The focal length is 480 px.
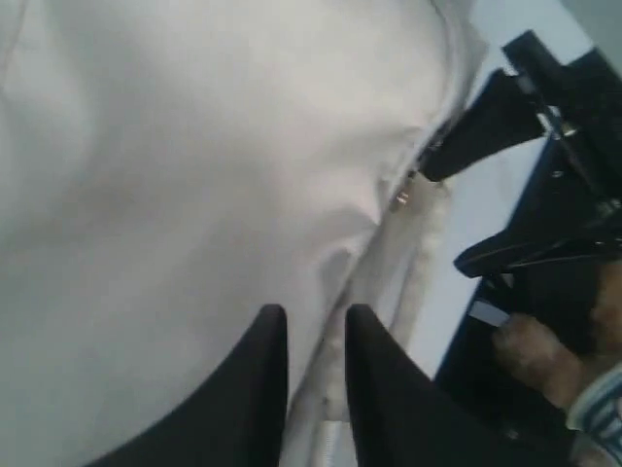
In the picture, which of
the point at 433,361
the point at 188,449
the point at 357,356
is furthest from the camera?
the point at 433,361

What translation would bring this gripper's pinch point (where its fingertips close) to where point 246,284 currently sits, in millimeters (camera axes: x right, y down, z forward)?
(-41, 13, 178)

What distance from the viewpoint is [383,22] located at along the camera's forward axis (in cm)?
29.6

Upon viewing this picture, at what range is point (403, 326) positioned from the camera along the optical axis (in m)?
0.404

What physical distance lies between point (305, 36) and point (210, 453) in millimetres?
274

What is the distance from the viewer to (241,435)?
2.58 inches

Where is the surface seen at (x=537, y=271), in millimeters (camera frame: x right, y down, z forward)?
(239, 63, 505)

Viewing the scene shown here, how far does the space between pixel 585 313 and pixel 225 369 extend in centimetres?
53.9

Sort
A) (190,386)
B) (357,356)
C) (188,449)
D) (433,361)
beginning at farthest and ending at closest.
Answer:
(433,361) > (190,386) > (357,356) > (188,449)

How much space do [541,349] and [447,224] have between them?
0.179m

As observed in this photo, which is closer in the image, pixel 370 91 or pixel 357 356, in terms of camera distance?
pixel 357 356

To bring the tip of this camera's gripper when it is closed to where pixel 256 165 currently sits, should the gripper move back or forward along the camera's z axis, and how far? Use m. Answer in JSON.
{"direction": "forward", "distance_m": 0.181}

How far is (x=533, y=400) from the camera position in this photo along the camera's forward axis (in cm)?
52.4

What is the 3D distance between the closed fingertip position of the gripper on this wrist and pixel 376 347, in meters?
0.030

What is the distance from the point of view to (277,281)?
0.299 metres

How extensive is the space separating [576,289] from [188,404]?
539mm

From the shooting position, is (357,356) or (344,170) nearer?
(357,356)

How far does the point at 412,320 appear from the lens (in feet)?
1.340

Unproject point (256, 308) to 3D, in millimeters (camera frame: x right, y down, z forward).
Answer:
(-33, 60, 298)

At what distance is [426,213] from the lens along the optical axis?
0.411 meters

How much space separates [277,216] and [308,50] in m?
0.105

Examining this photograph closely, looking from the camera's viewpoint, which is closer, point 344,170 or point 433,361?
point 344,170

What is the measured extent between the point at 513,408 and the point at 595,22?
430mm

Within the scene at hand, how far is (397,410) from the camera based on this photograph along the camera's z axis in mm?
73

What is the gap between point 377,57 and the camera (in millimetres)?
295

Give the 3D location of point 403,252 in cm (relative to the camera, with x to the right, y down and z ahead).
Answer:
(8.0, 3.5, 40.8)

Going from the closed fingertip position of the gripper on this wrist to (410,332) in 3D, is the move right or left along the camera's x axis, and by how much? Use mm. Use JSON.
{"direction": "right", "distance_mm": 84}
